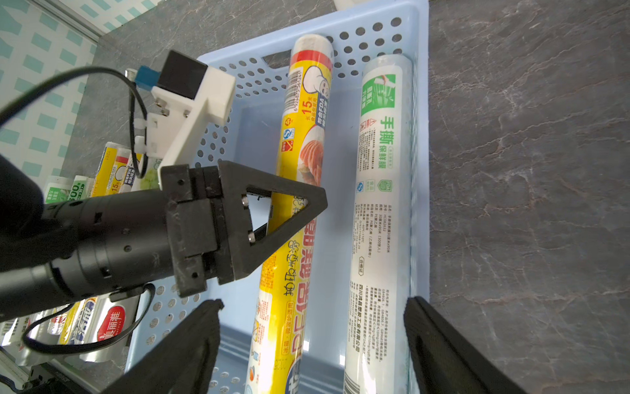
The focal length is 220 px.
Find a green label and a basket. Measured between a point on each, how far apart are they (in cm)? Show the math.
Green label: at (379, 88), depth ~ 20.0 cm
Basket: at (381, 26), depth ~ 19.7 cm
Offset across the image ~ 5.0 cm
Depth offset = 20.0 - 19.7 = 0.3 cm
Distance = sqrt(offset across the image**2 + depth offset**2) = sqrt(5.0**2 + 0.3**2) = 5.0 cm
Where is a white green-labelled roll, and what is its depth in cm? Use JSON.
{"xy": [377, 349], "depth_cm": 16.1}
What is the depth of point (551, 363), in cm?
15.7
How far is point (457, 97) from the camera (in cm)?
21.7
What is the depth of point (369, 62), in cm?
21.8
